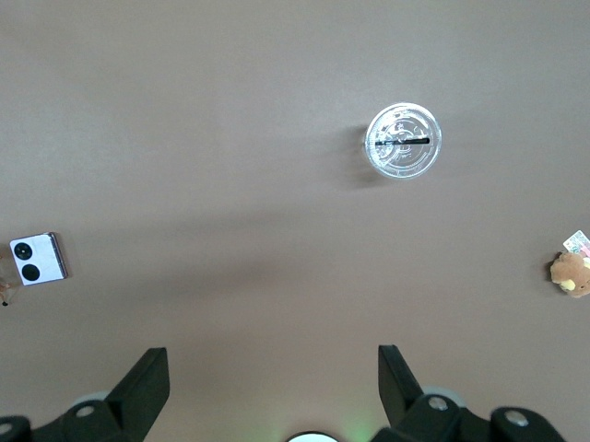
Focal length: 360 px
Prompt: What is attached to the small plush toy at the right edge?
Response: a paper tag

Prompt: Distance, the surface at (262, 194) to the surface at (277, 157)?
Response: 0.069 m

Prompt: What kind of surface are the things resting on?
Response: They are on a plain, smooth, greyish-brown surface.

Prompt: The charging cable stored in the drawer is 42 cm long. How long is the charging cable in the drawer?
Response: 42 cm

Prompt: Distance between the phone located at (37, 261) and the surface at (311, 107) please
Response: 0.545 m

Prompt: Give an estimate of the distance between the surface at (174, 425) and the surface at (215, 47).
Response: 0.704 m

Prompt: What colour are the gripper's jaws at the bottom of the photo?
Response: black

